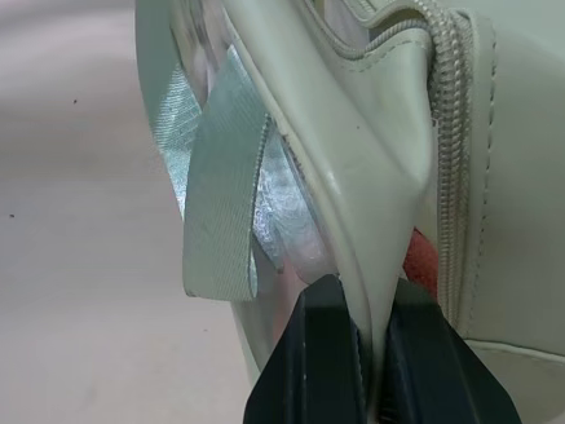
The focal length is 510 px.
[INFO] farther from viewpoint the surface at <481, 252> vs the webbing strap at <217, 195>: The webbing strap at <217, 195>
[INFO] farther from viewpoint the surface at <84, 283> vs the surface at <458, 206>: The surface at <84, 283>
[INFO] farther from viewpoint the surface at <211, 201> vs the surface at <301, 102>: The surface at <211, 201>
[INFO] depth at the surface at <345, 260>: 2.9 inches
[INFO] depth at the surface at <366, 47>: 3.6 inches
